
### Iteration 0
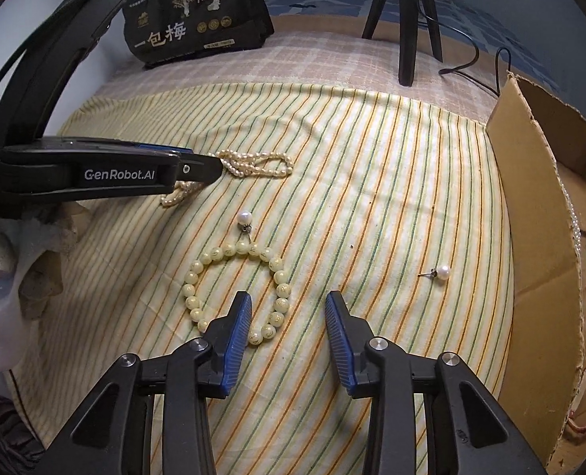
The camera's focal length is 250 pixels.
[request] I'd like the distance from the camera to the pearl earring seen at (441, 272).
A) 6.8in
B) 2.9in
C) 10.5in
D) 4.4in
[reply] D
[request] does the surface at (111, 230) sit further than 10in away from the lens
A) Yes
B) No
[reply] B

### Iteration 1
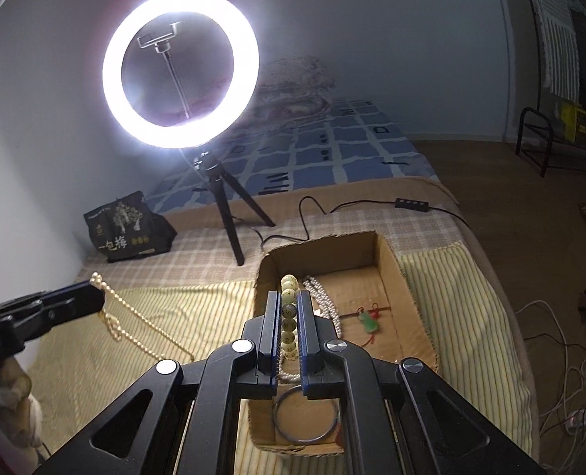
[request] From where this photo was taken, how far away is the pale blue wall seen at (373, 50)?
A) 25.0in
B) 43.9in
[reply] B
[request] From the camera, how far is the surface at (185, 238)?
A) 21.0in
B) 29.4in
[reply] A
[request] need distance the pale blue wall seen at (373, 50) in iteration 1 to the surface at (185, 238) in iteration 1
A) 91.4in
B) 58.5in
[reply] B
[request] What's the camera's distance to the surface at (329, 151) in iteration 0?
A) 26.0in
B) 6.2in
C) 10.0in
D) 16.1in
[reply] B
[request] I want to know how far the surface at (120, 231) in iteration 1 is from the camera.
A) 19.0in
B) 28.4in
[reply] A
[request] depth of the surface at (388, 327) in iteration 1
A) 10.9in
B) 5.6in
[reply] A
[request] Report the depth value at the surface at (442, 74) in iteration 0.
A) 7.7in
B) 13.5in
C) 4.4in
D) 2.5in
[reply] A
